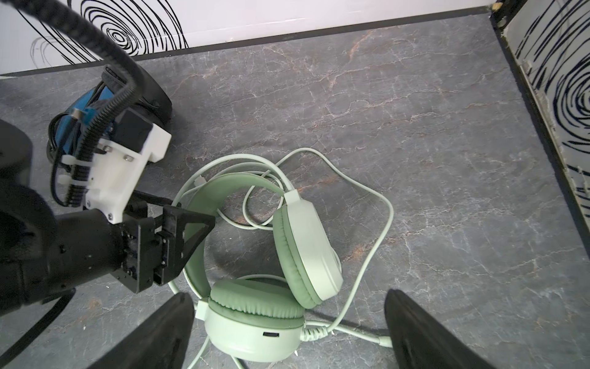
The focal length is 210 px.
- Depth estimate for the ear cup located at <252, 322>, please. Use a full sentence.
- The ear cup located at <252, 322> lies at roughly 17.9 centimeters from the camera.
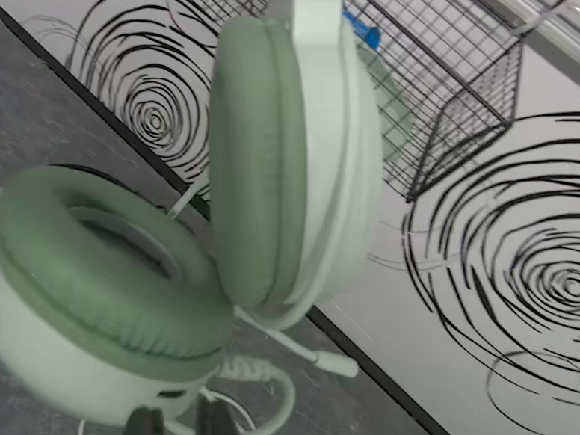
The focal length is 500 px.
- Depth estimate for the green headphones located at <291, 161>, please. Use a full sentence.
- The green headphones located at <291, 161> lies at roughly 15.5 centimeters from the camera.
